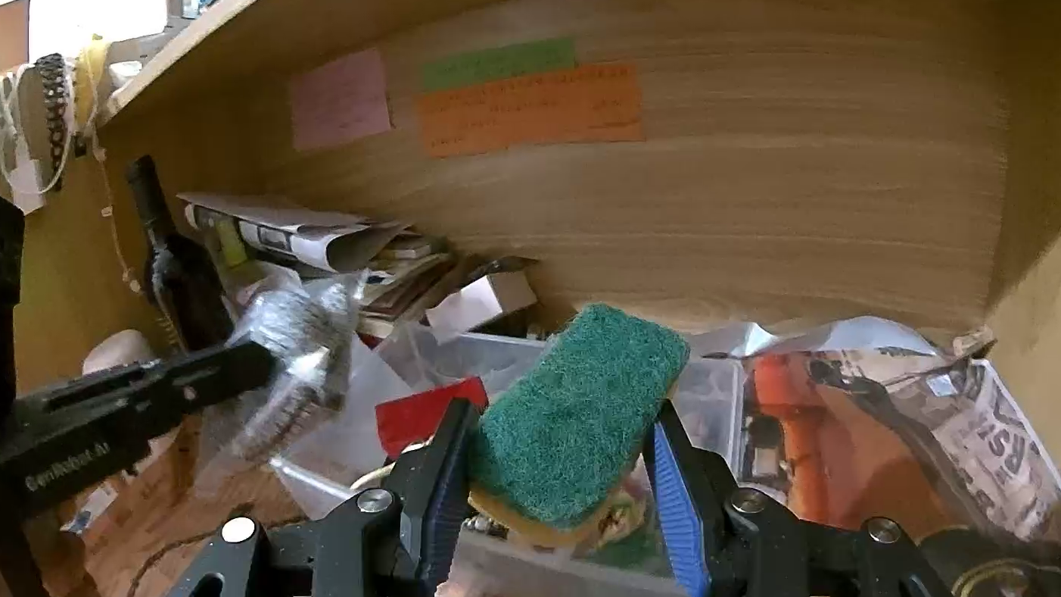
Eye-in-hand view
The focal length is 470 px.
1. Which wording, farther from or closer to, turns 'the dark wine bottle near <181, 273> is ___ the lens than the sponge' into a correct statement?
farther from
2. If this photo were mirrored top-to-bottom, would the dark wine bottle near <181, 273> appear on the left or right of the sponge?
left
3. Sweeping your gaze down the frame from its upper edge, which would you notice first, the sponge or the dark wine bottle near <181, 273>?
the dark wine bottle
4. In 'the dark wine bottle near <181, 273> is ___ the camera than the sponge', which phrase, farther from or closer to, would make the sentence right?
farther from
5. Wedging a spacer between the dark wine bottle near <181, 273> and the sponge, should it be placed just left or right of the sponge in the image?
left
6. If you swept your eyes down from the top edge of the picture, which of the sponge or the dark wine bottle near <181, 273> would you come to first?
the dark wine bottle
